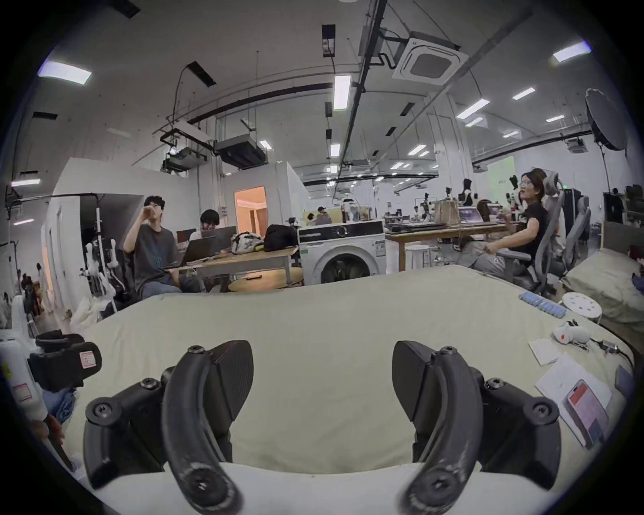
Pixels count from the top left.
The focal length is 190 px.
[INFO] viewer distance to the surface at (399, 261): 4 ft.
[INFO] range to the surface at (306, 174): 27 ft.
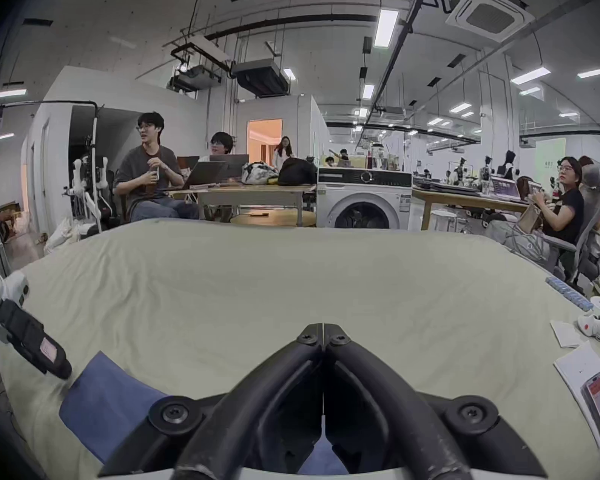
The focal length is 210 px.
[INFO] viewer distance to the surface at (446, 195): 3 ft.
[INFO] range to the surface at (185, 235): 3 ft.
